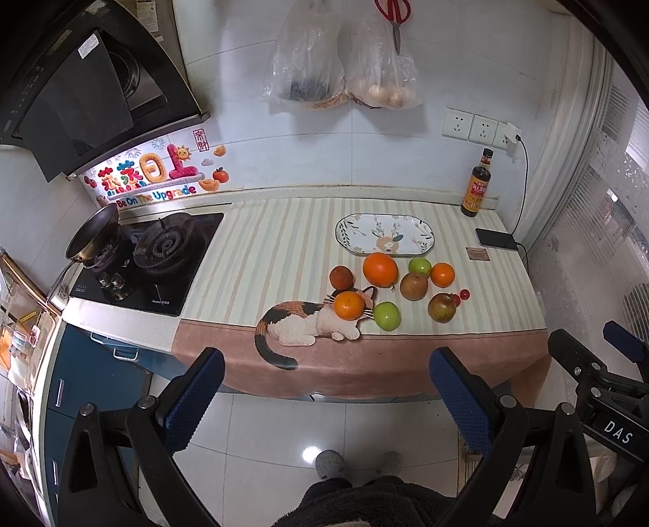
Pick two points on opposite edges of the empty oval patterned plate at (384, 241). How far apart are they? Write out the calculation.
Physical span ~ 27.6 cm
Edges: (335, 233), (434, 236)
Span in the image = sqrt((434 - 335)**2 + (236 - 233)**2) = 99 px
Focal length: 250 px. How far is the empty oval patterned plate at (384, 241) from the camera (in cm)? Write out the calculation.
Depth = focal length * physical span / span in the image = 250 * 27.6 / 99 = 69.7 cm
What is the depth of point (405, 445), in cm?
95.4
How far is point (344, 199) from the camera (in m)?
0.791
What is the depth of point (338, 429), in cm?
102.7
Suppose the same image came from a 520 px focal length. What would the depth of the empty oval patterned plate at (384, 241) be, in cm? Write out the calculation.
Depth = focal length * physical span / span in the image = 520 * 27.6 / 99 = 145.0 cm
